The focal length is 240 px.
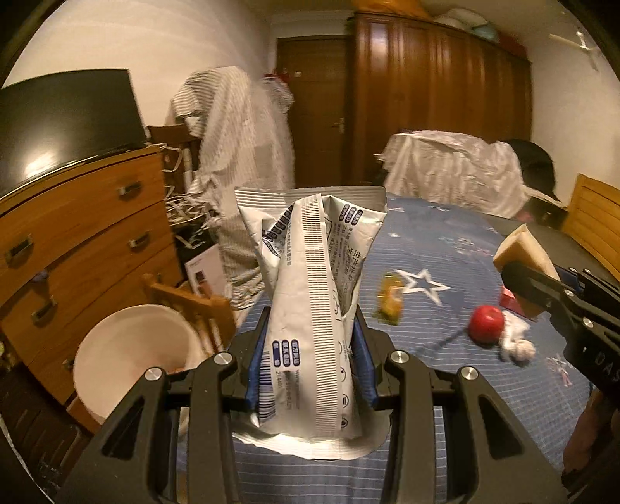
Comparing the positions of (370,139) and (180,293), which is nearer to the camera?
(180,293)

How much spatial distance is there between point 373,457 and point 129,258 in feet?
2.696

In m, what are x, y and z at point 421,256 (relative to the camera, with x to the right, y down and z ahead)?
(0.316, -0.004, 0.639)

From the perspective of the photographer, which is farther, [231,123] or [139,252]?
[231,123]

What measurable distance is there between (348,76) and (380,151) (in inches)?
40.33

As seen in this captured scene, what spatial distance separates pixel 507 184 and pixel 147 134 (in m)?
2.279

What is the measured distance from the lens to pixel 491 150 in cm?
138.6

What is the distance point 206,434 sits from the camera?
0.043m

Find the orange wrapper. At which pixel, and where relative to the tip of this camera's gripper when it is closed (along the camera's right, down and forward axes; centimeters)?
(390, 302), offset (13.7, 4.5, 26.8)

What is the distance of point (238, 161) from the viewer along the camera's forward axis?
3.961 feet

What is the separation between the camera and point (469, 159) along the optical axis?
1.308 meters

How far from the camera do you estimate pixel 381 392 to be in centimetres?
6.6

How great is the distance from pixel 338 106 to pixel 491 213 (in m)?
1.846

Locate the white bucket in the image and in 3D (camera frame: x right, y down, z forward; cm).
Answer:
[132, 353], at (-35.5, 18.9, 34.1)

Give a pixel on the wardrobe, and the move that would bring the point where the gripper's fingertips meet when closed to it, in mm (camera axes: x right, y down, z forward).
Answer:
(434, 101), offset (1074, -1402, 1421)

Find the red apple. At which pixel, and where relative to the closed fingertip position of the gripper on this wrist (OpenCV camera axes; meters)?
[486,324], offset (0.314, 0.085, 0.200)

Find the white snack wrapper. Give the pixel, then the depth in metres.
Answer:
[314,295], 0.096 metres

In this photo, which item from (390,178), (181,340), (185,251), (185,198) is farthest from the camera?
(390,178)

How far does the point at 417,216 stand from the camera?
95.0 centimetres

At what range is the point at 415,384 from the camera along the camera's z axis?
6.3cm

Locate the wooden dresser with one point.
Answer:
(78, 233)

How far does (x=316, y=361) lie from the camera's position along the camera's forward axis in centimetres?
8.4

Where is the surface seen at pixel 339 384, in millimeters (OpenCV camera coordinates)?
(10, 48, 80)
